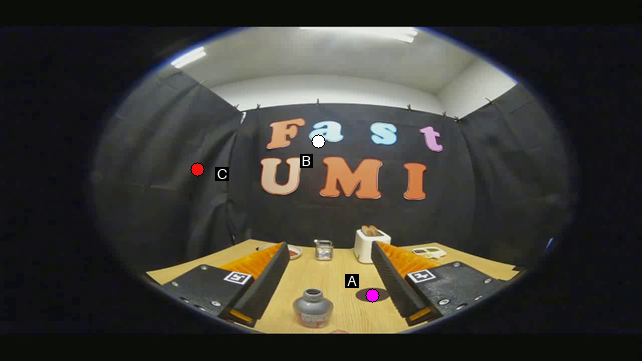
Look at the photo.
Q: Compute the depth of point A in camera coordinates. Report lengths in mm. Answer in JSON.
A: {"result_mm": 407}
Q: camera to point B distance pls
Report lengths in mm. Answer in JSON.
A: {"result_mm": 1122}
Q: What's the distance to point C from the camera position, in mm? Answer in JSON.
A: {"result_mm": 873}
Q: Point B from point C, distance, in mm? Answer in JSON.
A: {"result_mm": 898}
